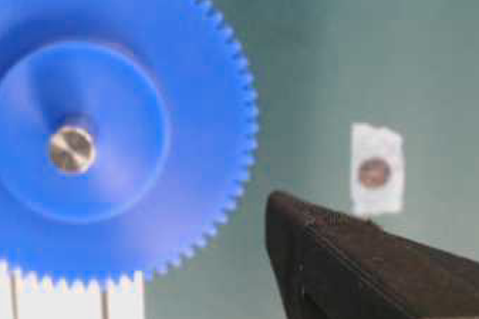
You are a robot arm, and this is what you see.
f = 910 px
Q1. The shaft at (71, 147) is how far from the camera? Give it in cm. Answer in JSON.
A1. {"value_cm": 23.4}

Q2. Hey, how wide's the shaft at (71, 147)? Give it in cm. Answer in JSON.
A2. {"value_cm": 1.2}

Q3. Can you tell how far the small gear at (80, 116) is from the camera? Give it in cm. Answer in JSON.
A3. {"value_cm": 24.8}

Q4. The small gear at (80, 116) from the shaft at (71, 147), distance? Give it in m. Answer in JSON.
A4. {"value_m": 0.017}

